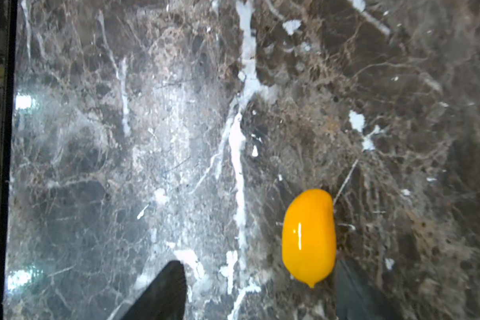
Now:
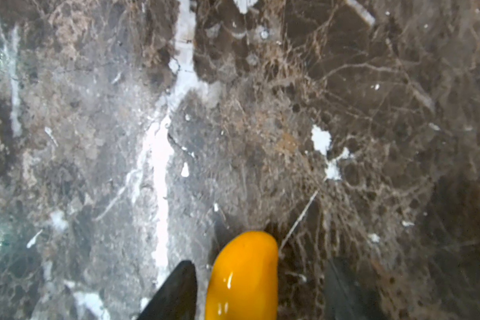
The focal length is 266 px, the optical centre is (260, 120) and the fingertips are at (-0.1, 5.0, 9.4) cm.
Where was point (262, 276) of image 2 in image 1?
[323, 217]
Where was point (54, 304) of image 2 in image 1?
[159, 261]
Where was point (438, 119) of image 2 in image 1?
[446, 98]
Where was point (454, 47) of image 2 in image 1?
[452, 44]
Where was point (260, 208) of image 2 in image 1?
[314, 175]
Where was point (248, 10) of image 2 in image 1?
[294, 32]
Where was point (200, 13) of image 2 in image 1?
[258, 37]
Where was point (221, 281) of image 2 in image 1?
[291, 232]
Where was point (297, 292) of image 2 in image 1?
[348, 238]
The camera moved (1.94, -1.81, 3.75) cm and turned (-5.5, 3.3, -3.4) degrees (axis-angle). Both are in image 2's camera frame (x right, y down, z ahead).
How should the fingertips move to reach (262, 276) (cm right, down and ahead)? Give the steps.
Same point in image 1: (323, 217)
Lens distortion: small
Corrected for the turn = (323, 217) rotated by (5.5, -3.3, 3.4) degrees = (301, 191)
Disparity in y = 191 - 276 = -85 px
Pixels from centre = 191 - 120 = 71 px
Depth = (focal length · move down - pixels from centre · move ahead) / disparity = (266 · (-1.81) - 71 · 3.75) / (-85) = (-481.46 - 266.25) / (-85) = -747.71 / (-85) = 8.8 cm
Right of the camera ≈ 0.1 cm
Down from the camera ≈ 4.8 cm
Offset = (right, down, depth) - fingertips = (0.1, 4.8, 8.8) - (-0.1, 5.0, 9.4) = (0.2, -0.2, -0.6) cm
Is that point where the fingertips would close? yes
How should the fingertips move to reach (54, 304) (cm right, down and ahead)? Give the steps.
Same point in image 1: (159, 261)
Lens distortion: small
Corrected for the turn = (159, 261) rotated by (5.5, -3.3, 3.4) degrees = (139, 226)
Disparity in x = 139 - 54 = 85 px
Pixels from centre = 139 - 260 = -121 px
Depth = (focal length · move right - pixels from centre · move ahead) / disparity = (266 · 1.94 - (-121) · 3.75) / 85 = (516.04 - (-453.75)) / 85 = 969.79 / 85 = 11.4 cm
Right of the camera ≈ -8.9 cm
Down from the camera ≈ 7.4 cm
Offset = (right, down, depth) - fingertips = (-8.9, 7.4, 11.4) - (-0.1, 5.0, 9.4) = (-8.8, 2.4, 2.0) cm
Is that point where the fingertips would close? no
